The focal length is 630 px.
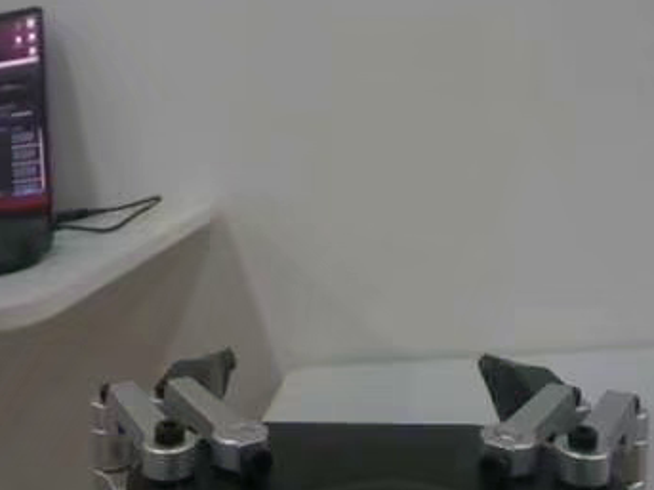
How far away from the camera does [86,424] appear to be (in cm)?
85.4

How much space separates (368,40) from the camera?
2.193 ft

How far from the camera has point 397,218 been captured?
2.320 ft

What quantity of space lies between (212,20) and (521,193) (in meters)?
0.395

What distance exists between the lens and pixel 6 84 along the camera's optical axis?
0.731 m

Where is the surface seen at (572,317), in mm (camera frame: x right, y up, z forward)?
(271, -79, 691)

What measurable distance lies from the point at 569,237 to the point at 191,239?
43.5 centimetres

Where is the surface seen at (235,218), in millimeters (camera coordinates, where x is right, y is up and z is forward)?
(-108, 32, 748)

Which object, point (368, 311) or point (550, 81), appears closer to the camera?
point (550, 81)

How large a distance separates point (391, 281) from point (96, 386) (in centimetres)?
41.9

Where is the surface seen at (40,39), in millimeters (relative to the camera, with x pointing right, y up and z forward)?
(-336, 242, 726)

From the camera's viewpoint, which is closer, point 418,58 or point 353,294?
point 418,58

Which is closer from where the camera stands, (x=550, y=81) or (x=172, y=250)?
(x=550, y=81)

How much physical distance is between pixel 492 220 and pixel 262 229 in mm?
265

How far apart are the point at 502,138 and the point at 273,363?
38.0 cm

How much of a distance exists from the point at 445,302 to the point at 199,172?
12.79 inches

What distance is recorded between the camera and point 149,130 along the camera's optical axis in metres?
0.746

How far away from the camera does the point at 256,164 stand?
728 mm

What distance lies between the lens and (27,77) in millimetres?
725

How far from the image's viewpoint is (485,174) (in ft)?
2.215

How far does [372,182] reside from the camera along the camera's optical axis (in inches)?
27.70
